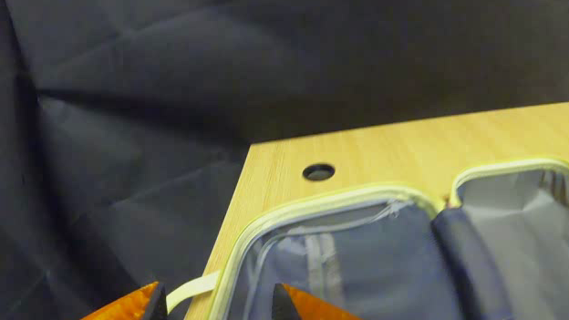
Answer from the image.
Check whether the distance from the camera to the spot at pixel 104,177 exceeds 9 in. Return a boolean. true
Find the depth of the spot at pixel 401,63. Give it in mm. 436 mm from the camera.
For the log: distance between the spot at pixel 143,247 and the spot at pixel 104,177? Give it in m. Somewhere around 0.208 m.
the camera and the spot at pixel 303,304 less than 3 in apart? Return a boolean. false
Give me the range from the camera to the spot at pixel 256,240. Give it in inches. The camera is 9.9 in from the spot at pixel 256,240.
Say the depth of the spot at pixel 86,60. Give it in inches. Looks like 15.9 in.
